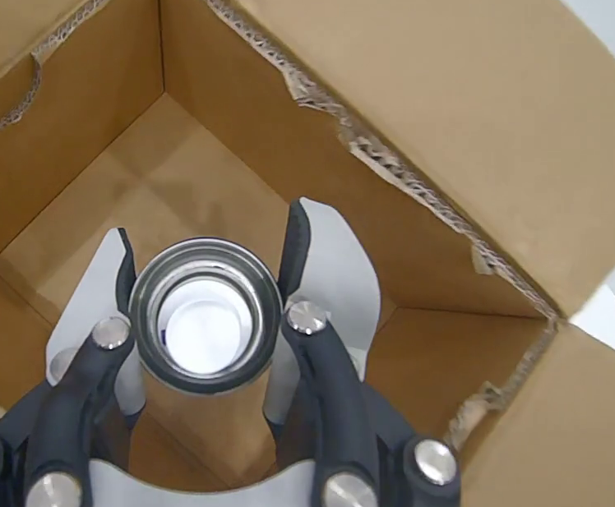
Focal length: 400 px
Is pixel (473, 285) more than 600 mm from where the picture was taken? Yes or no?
no

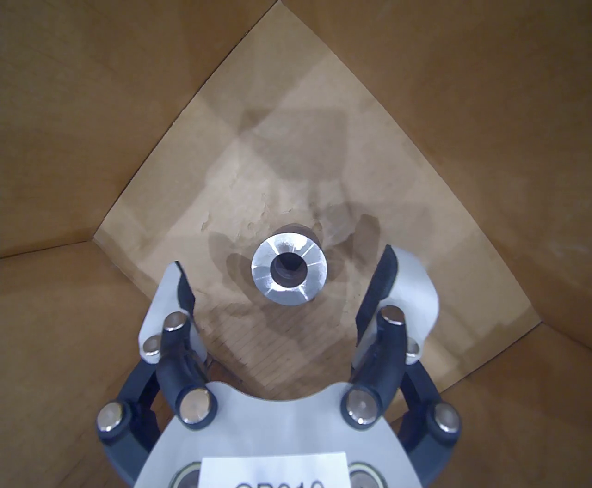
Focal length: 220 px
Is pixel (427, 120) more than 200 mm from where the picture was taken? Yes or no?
no

